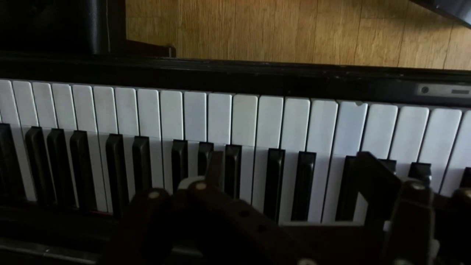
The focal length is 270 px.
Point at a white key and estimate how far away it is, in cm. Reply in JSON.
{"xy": [445, 117], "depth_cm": 21.9}
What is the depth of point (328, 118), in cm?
23.6
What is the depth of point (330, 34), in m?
0.889
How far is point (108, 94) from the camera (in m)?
0.265
